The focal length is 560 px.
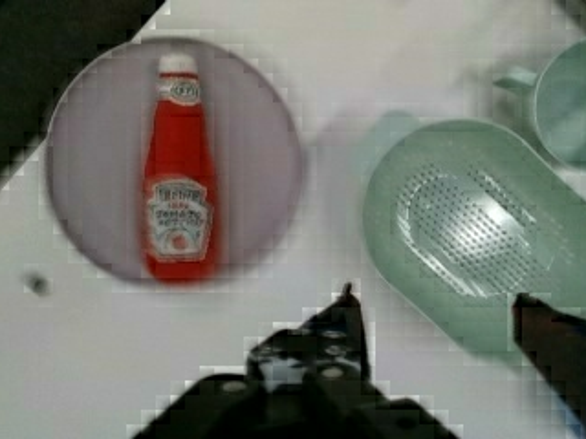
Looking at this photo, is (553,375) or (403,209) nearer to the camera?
(553,375)

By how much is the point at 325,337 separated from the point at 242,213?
421 millimetres

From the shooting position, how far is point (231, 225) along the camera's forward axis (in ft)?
1.797

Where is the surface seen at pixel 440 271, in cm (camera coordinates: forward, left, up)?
(51.9, -13.7, -4.9)

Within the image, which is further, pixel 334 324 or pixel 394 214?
pixel 394 214

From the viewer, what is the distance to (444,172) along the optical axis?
0.517 metres

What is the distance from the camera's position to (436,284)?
1.700 ft

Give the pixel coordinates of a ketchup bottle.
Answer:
(176, 180)

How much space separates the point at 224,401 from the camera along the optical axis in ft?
0.328

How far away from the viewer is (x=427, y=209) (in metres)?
0.521

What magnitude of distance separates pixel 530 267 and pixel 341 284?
0.180m

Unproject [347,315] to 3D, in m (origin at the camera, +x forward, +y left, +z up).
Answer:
(0.141, -0.014, -0.024)

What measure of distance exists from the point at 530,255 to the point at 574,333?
400 millimetres

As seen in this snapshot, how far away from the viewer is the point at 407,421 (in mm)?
85

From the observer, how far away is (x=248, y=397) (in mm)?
101

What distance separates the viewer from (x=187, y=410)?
0.099 meters

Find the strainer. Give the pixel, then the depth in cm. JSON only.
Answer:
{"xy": [486, 227], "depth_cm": 51.6}

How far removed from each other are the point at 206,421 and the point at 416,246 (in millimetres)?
446
